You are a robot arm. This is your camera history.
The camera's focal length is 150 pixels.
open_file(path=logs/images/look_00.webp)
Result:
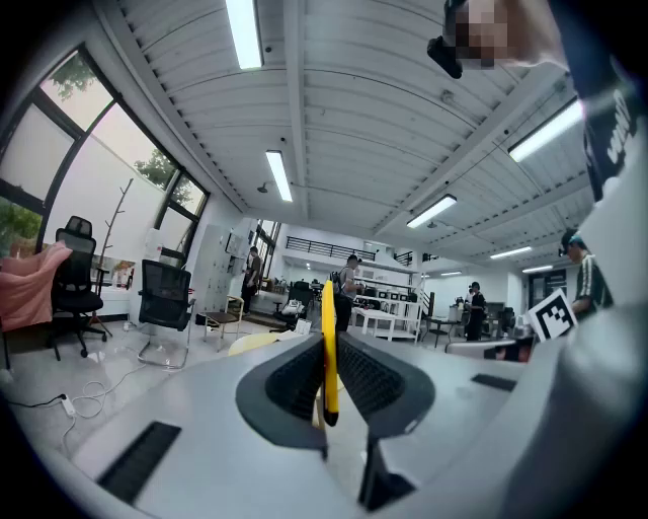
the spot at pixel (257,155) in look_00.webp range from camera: 214 centimeters
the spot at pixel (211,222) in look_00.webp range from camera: 295 centimeters
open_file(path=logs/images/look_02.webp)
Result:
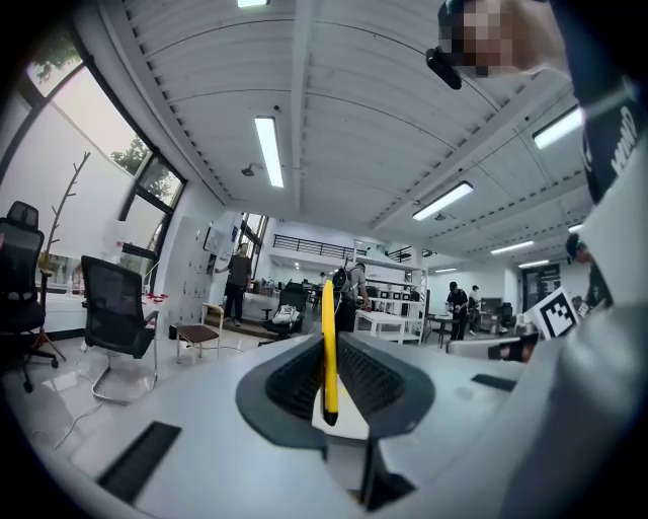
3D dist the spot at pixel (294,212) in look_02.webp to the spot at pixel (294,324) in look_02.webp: 267 centimeters
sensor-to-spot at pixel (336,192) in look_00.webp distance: 288 centimeters
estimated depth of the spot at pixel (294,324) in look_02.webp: 210 centimeters
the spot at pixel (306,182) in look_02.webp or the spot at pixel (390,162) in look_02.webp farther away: the spot at pixel (306,182) in look_02.webp
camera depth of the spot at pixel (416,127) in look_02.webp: 129 centimeters
